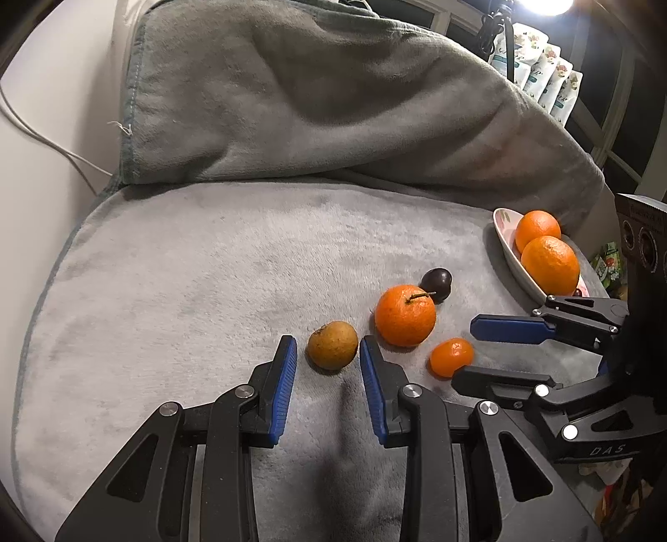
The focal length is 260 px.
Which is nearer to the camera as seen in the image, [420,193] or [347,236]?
[347,236]

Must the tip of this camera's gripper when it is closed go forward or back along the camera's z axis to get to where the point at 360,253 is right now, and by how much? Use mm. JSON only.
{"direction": "forward", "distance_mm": 62}

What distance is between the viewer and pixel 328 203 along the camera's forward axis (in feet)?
0.741

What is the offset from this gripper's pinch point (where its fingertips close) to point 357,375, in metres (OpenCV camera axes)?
(0.016, 0.018, 0.001)

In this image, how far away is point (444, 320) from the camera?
16.7cm

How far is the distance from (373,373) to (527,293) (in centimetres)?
22.4

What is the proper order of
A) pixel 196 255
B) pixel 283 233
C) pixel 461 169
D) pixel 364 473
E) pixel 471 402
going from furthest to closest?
pixel 461 169 > pixel 283 233 > pixel 196 255 > pixel 471 402 > pixel 364 473

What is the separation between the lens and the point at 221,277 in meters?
0.153

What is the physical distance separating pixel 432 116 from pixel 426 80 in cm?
4.1

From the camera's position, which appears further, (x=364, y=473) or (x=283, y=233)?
(x=283, y=233)

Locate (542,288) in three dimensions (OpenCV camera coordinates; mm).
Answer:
(201, 11, 178)

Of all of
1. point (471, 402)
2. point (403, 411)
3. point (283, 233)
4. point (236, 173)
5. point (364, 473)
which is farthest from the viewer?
point (236, 173)

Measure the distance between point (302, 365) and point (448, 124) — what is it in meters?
0.264

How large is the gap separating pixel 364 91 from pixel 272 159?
0.109 meters

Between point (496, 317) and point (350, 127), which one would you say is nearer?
point (496, 317)

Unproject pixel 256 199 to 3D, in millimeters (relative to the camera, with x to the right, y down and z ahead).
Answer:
(-63, -67, 210)

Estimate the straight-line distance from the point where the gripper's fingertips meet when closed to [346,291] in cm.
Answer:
4.6

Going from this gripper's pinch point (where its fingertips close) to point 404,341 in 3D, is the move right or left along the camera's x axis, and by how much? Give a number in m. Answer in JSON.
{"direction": "right", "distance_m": 0.043}

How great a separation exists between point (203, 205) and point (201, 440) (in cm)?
18.4

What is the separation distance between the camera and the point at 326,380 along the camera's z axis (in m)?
0.126

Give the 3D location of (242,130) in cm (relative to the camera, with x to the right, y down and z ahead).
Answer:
(-7.9, -13.4, 19.7)

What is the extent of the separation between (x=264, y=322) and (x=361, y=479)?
0.323ft

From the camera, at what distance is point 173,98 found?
150 mm

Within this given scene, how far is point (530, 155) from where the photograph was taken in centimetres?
24.9

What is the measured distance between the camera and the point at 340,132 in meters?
0.217

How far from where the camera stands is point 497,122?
0.702 ft

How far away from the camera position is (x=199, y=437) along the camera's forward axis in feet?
0.203
